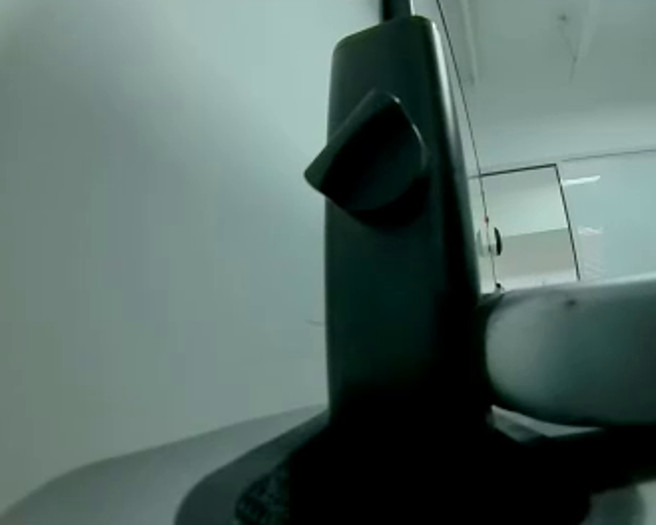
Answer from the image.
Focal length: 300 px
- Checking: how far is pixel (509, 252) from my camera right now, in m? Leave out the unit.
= 2.28
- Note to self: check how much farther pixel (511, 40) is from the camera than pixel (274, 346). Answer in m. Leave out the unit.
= 1.46
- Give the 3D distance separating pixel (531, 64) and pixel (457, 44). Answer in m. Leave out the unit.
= 0.87
